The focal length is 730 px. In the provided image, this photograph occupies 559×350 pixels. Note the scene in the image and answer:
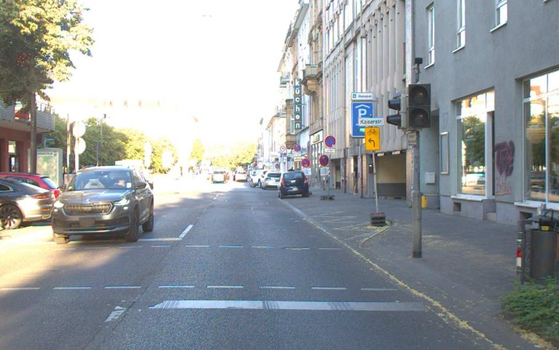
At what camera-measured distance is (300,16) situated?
71.9m

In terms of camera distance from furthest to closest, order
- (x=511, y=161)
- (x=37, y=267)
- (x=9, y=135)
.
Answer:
(x=9, y=135) > (x=511, y=161) > (x=37, y=267)

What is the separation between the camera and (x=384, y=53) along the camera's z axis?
32648 mm

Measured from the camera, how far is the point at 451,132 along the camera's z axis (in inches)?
880

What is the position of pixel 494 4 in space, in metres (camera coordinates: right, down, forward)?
(5.45, -4.11, 18.67)

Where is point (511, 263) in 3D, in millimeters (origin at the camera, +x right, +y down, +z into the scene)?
(3533, 1281, 11244)

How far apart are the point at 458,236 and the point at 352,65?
27.2 meters

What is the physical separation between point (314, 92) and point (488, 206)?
43.8 meters

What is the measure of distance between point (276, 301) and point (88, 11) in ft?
69.9

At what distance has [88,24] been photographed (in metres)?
27.2

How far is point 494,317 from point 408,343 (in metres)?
1.51

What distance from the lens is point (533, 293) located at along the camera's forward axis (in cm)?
726

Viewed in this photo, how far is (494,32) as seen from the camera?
733 inches

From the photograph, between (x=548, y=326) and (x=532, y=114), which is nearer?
(x=548, y=326)

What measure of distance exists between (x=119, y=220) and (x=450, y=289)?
8.68 m

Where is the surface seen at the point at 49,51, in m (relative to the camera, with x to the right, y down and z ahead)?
(-8.34, -4.27, 26.41)

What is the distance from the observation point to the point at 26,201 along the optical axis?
20.7 m

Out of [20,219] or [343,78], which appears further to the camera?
[343,78]

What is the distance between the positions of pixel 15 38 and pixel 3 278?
16544 millimetres

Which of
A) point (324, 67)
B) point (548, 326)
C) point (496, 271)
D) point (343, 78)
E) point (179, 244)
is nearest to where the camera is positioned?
point (548, 326)

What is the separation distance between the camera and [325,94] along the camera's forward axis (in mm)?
55316

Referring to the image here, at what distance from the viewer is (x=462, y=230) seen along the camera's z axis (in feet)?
55.2

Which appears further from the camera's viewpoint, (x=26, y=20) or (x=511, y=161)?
(x=26, y=20)
